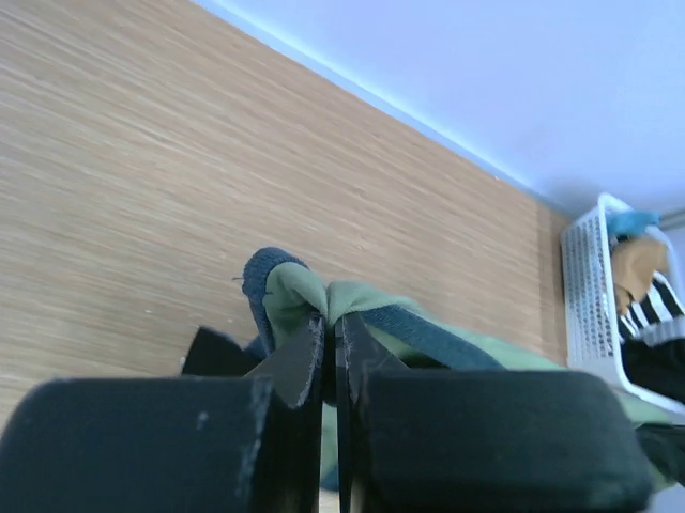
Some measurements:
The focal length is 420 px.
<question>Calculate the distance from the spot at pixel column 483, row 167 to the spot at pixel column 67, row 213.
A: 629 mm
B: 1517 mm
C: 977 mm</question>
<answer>A</answer>
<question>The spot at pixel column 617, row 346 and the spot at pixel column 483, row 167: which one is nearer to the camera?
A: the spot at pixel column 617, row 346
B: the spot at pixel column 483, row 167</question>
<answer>A</answer>
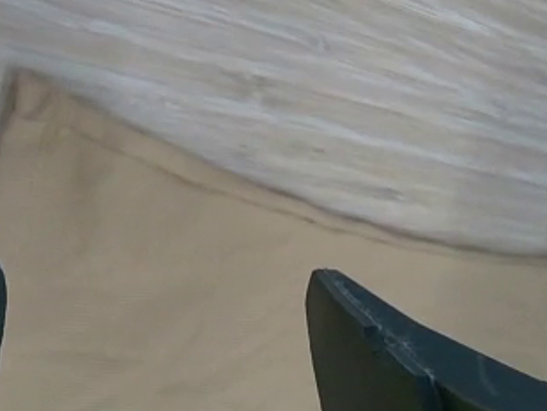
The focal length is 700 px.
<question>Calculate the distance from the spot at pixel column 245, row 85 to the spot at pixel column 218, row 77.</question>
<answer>13 mm</answer>
